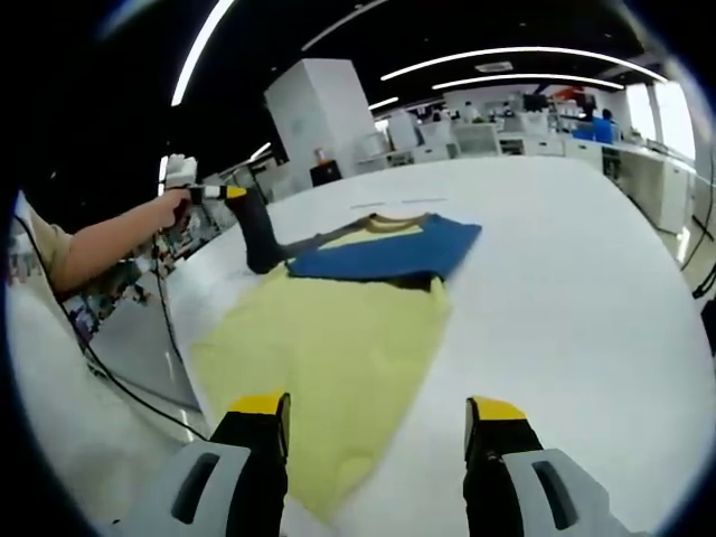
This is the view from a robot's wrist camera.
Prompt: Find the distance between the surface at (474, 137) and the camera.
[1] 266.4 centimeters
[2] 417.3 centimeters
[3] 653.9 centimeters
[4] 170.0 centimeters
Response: 4

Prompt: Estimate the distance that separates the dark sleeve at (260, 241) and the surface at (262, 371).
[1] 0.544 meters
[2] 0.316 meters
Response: 2

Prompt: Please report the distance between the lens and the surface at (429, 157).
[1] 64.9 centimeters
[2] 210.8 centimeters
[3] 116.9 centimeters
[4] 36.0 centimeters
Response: 2

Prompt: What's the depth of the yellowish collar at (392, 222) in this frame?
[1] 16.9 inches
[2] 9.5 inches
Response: 1

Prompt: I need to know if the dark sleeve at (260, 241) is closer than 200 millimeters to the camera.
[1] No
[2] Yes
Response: 1

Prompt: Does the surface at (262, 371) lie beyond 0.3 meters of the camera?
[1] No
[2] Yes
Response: 1

